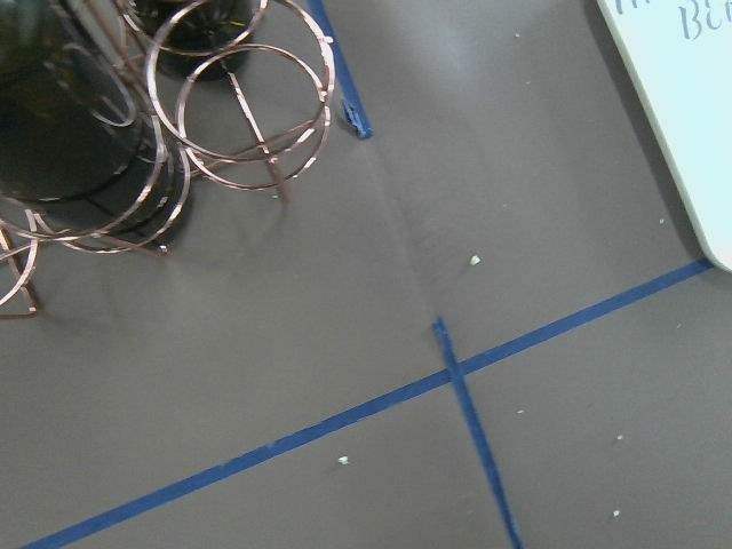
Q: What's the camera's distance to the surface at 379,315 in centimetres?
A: 37
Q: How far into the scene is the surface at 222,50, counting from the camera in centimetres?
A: 35
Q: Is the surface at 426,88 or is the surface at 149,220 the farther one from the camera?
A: surface at 426,88
